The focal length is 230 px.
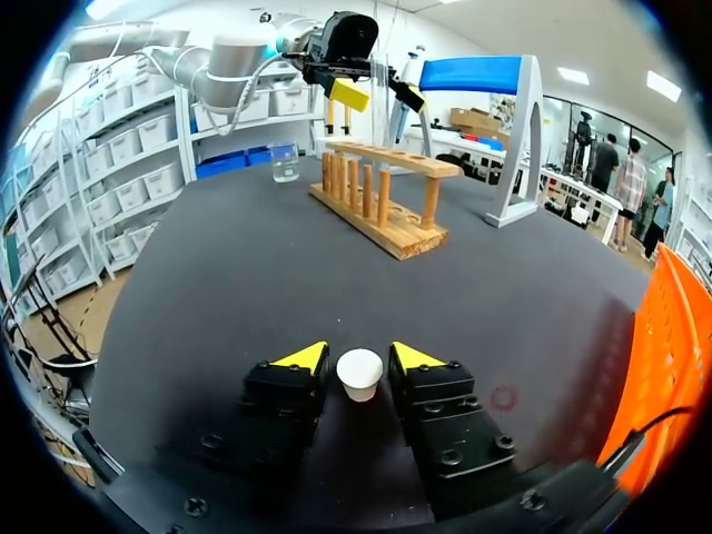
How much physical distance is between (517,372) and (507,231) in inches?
8.54

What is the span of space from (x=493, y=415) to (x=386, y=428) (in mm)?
60

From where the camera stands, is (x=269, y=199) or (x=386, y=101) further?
(x=269, y=199)

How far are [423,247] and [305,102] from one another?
1.83 metres

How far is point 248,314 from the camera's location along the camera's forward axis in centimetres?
15.9

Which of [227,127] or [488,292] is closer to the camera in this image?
[488,292]

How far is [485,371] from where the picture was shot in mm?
118

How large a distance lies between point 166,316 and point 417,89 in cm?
37.3

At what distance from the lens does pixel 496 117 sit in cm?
324.1

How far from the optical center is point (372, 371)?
0.317 feet

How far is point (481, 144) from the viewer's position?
1734mm

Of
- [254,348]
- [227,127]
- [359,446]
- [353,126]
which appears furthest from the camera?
[353,126]

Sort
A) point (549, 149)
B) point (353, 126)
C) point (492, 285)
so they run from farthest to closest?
point (549, 149) > point (353, 126) > point (492, 285)

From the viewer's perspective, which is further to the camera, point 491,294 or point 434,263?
point 434,263

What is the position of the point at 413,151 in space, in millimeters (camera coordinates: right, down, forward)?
(671, -1381, 2725)

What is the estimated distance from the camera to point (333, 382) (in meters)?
0.12

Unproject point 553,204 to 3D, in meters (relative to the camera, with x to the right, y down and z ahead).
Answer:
(2.494, -0.723, 2.214)

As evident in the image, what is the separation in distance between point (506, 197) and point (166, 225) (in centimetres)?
54.3

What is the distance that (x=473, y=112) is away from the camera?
2.57 meters

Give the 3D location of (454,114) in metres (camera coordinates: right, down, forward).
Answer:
(1.328, -2.069, 2.670)

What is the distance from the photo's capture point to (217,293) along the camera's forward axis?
17.6 cm

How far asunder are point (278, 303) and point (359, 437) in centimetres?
11.5

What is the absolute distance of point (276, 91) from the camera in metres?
1.34
